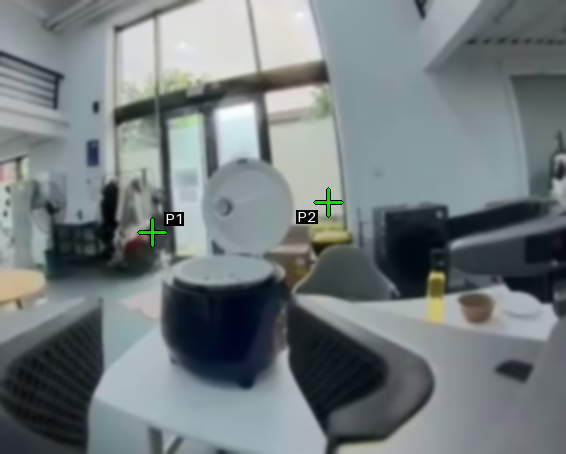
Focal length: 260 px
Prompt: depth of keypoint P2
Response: 4.05 meters from the camera.

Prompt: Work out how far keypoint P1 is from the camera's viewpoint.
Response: Maybe 3.87 meters.

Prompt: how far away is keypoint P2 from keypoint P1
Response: About 2.77 meters.

